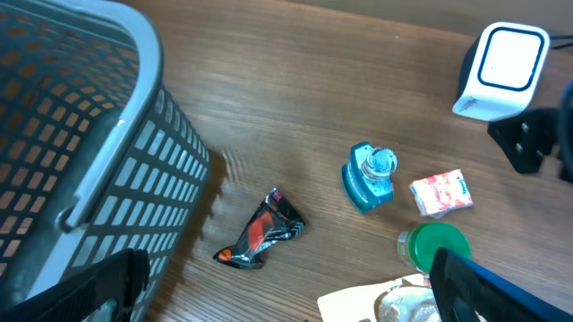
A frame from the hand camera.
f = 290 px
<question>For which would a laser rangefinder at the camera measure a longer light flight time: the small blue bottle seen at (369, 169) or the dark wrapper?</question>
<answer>the dark wrapper</answer>
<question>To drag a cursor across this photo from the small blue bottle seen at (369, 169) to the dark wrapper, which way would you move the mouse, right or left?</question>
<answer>left</answer>
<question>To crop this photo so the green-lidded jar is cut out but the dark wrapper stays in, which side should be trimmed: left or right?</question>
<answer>right</answer>
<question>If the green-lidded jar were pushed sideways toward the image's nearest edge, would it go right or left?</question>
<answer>right</answer>
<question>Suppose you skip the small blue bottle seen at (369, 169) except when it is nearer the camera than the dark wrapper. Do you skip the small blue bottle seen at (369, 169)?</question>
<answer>no</answer>
